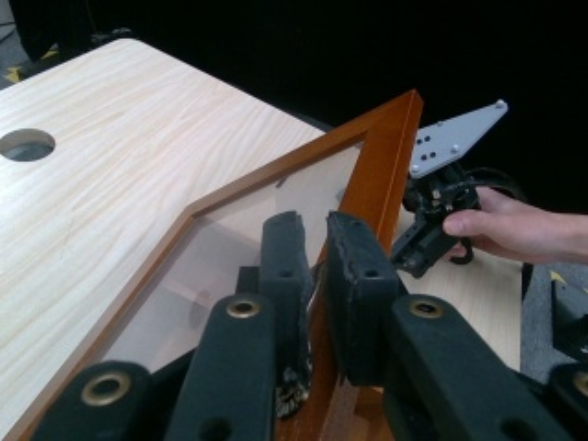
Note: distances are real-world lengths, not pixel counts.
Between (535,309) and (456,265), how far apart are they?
4.075 ft

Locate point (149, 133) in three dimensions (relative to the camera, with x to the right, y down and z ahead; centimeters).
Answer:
(-16.3, -9.8, 44.1)

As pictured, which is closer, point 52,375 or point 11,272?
point 52,375

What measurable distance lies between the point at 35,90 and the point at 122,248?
24.0 cm

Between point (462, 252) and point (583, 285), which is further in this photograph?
point (583, 285)

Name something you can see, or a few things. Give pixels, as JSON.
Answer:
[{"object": "frame rail", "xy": [384, 146]}]

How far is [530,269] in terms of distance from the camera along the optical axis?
489mm

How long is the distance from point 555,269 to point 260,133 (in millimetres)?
1576

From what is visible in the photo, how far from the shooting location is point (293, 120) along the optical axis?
1.765 feet

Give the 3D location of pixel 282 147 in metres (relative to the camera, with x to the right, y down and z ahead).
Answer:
(-0.016, -0.090, 0.495)

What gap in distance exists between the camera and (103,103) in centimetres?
45.1

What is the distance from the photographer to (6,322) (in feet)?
0.894

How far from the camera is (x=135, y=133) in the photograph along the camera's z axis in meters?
0.434

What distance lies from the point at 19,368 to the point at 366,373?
27.4cm

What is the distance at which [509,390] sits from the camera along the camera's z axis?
5.5 cm

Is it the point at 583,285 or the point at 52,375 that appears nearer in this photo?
the point at 52,375

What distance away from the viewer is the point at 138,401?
0.054 metres

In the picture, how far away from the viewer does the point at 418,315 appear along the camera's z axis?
0.072 metres
